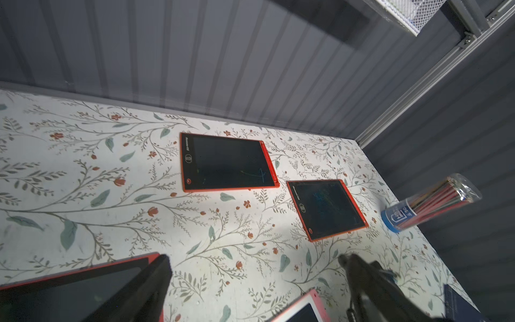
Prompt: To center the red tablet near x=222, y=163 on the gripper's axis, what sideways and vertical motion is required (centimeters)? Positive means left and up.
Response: 7.9, -10.5

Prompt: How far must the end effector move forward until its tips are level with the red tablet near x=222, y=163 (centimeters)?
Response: 30.2

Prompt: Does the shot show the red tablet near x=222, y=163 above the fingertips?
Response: yes

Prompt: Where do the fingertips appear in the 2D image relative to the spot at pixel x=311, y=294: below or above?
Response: above

